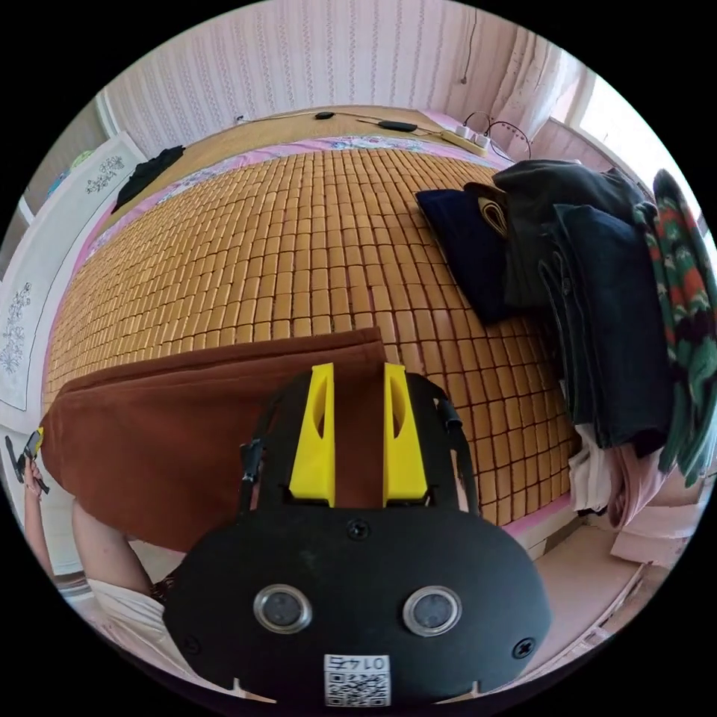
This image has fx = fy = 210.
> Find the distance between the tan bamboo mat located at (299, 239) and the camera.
26 cm
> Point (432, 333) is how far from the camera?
22 cm
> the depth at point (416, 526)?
4 cm
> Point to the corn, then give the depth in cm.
not visible
